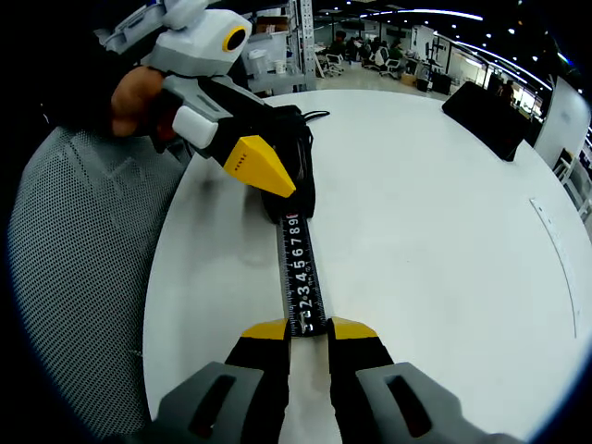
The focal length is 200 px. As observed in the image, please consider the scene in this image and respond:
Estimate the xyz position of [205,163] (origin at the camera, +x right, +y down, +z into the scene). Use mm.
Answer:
(-143, -94, 253)

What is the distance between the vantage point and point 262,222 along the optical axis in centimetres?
17.9

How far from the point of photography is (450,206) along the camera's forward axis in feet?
0.571

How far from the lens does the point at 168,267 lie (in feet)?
0.512

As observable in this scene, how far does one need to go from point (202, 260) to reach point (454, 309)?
22.2 cm

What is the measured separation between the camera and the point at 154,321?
4.87 inches

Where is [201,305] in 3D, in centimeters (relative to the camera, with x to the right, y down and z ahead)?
(-8.2, 6.3, 13.5)

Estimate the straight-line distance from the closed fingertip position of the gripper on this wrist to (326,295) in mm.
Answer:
20

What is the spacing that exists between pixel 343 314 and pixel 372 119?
0.320m

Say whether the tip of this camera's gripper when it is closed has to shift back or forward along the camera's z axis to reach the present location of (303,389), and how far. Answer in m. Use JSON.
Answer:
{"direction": "back", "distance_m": 0.029}

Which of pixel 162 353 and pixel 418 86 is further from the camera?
pixel 418 86

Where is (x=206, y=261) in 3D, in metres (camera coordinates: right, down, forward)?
(-0.086, 0.030, 0.159)

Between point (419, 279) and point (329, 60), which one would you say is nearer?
point (419, 279)

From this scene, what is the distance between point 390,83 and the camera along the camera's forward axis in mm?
2868

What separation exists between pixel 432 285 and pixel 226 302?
0.165 metres

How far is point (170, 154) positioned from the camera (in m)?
0.236

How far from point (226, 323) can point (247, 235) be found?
0.079 m

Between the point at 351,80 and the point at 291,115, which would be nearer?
the point at 291,115

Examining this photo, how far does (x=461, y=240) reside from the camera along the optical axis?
0.149 m

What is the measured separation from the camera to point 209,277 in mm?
149

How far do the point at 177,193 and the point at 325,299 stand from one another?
0.734 ft

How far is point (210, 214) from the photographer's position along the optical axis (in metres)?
0.192

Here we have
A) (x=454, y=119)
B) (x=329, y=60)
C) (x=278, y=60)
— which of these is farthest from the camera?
(x=329, y=60)

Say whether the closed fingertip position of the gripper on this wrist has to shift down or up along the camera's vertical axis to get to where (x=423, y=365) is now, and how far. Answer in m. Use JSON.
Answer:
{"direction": "down", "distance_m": 0.037}

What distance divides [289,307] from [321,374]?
52 mm

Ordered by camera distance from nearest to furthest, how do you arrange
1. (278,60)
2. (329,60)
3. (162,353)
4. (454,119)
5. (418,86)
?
(162,353) → (454,119) → (278,60) → (418,86) → (329,60)

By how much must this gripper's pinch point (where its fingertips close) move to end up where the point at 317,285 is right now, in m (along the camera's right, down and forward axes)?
(0.006, -0.023, 0.001)
